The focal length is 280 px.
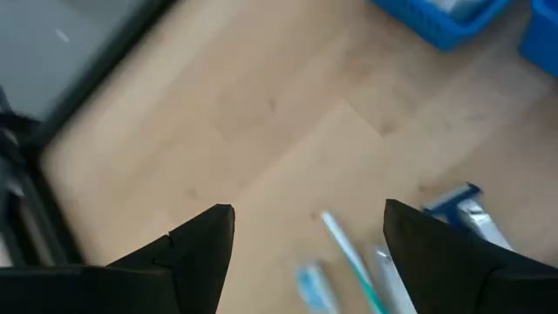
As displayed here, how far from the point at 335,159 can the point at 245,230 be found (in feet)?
0.326

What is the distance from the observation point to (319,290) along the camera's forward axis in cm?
21.8

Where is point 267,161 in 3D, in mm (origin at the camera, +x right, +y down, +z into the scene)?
(-12, 2, 248)

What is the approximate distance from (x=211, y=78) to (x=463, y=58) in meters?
0.214

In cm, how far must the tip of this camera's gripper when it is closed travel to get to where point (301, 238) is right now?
13.0

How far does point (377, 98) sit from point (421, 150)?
5.2 cm

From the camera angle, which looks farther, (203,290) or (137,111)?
(137,111)

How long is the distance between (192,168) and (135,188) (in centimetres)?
7.1

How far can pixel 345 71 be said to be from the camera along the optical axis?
0.767 feet

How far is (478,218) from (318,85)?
153 mm

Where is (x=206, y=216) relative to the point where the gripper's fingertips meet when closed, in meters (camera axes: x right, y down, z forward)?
(-0.033, -0.001, -0.022)

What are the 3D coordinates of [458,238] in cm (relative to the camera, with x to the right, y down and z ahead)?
(4.6, 2.0, 7.3)

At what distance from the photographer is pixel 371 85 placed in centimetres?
22.6

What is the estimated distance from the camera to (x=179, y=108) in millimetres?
284

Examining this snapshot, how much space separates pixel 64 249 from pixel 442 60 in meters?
0.398

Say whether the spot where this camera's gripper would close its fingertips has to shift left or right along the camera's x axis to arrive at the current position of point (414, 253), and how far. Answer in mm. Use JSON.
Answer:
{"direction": "right", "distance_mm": 30}

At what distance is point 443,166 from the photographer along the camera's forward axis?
204mm

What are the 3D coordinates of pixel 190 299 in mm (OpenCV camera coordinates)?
(-22, 34, 68)

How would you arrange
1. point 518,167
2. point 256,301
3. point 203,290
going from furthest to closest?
point 256,301 > point 518,167 > point 203,290

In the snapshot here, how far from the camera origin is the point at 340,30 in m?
0.239

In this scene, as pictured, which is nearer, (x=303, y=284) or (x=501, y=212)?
(x=501, y=212)

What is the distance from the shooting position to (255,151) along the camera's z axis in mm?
252

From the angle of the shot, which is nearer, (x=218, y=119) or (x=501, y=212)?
(x=501, y=212)

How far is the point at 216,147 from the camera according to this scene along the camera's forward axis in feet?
0.870

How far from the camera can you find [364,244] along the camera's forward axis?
0.706 feet

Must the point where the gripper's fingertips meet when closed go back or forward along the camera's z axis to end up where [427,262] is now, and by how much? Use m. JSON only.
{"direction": "back", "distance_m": 0.032}

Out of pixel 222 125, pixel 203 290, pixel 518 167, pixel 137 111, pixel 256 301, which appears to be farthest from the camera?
pixel 137 111
